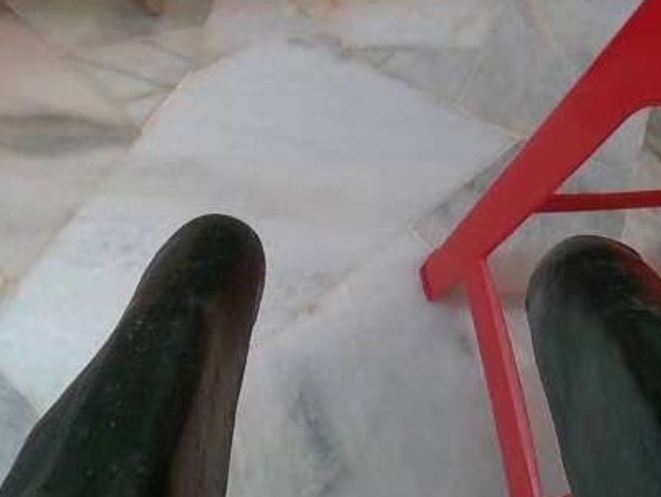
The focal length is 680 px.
Prompt: camera to the spot at <603, 320> distance pls
Response: The depth at the spot at <603, 320> is 8.0 cm.

Prompt: Give the depth of the spot at <410, 153> relative to the camera.
Response: The spot at <410, 153> lies at roughly 76.6 cm from the camera.

Prompt: Checking: how far is the spot at <436, 448> from my camera right now?
Response: From the look of it, the spot at <436, 448> is 61.3 cm from the camera.

